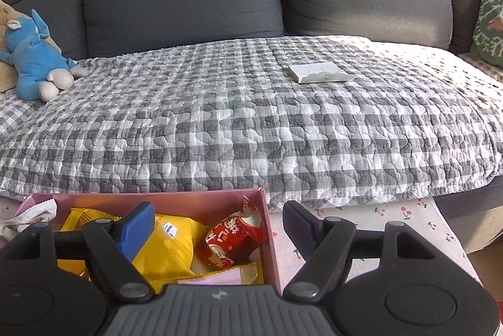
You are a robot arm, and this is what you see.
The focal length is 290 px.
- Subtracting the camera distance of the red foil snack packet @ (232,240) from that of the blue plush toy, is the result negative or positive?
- positive
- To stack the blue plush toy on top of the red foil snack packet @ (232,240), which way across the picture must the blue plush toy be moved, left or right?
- right
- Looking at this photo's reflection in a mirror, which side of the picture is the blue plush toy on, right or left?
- right
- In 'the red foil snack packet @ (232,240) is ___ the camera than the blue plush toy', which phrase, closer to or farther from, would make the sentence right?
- closer to
